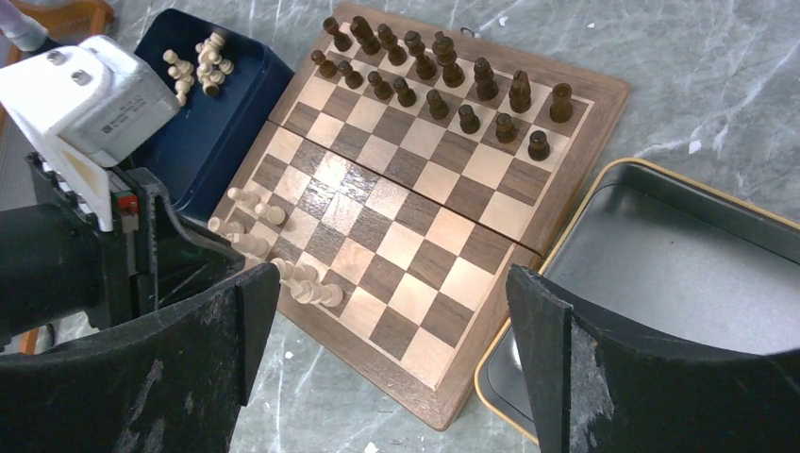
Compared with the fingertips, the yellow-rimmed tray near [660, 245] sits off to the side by 0.182 m right.
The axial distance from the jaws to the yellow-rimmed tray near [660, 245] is 0.090 m.
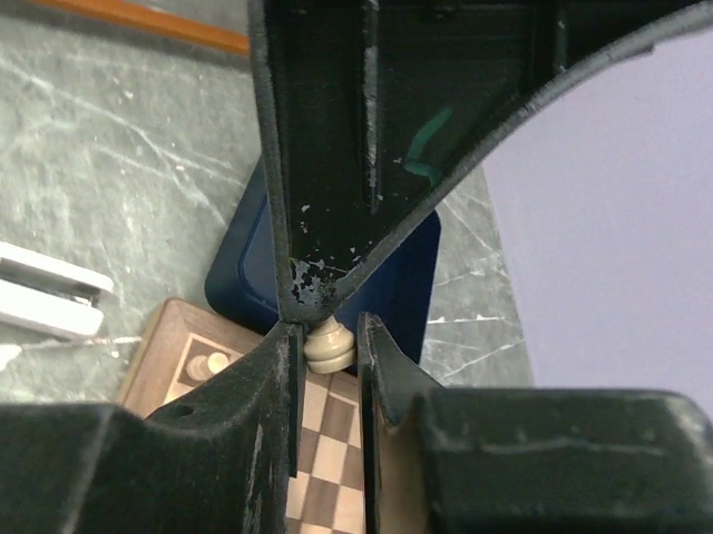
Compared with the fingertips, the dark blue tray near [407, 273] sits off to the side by 0.060 m right.
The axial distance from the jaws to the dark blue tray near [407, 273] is 0.233 m.
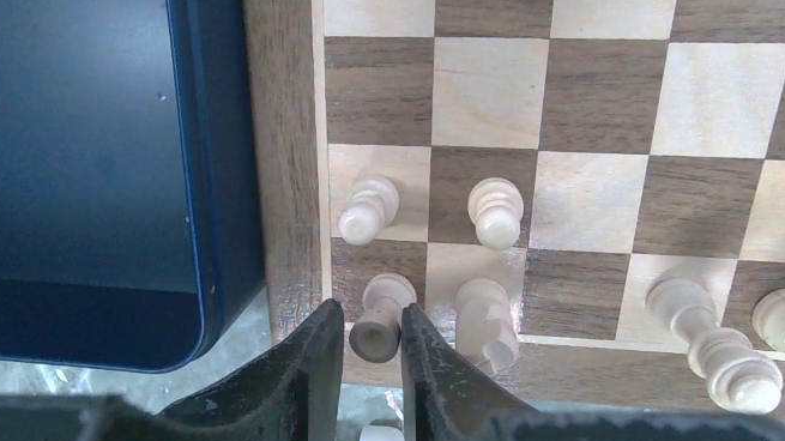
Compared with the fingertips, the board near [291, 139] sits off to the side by 0.025 m left.
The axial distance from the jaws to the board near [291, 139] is 0.043 m.
